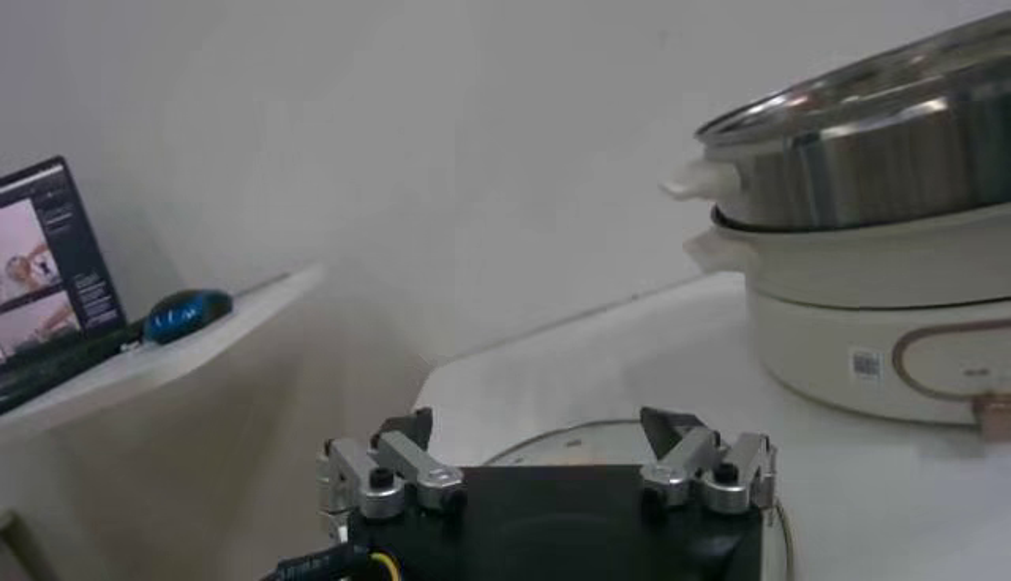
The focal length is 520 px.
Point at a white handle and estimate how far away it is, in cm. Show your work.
Position in the image: (706, 180)
Edge pixels: (670, 179), (740, 179)
Apparent size = 740 - 670 = 70 px
Physical size ~ 5.4 cm
Depth = focal length * physical size / apparent size = 520 * 5.4 / 70 = 40.1 cm
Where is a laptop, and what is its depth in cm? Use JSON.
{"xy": [65, 329], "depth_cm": 68.6}
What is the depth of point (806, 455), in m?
0.350
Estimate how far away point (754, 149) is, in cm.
33.9
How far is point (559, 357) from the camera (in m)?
0.655
